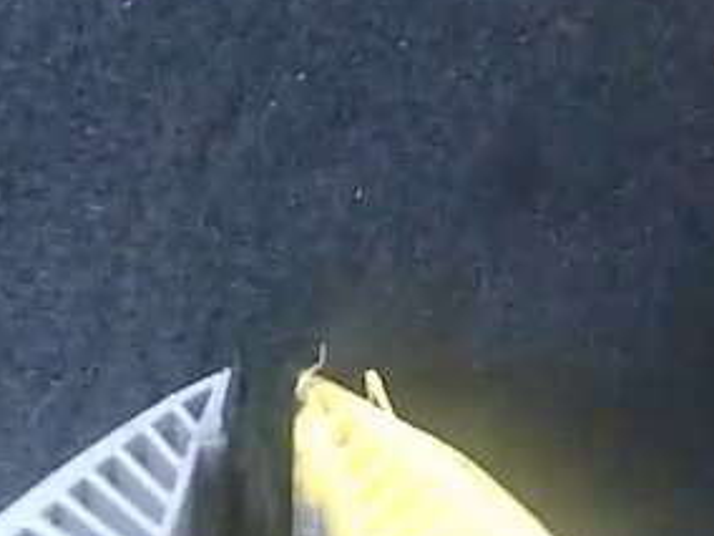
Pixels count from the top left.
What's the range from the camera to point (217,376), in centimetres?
~13.0 centimetres
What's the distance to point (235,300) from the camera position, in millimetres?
~137 millimetres
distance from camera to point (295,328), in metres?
~0.137 metres
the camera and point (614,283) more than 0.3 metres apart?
no
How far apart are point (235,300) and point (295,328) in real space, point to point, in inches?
~0.3 inches
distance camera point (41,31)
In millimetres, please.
~138 millimetres
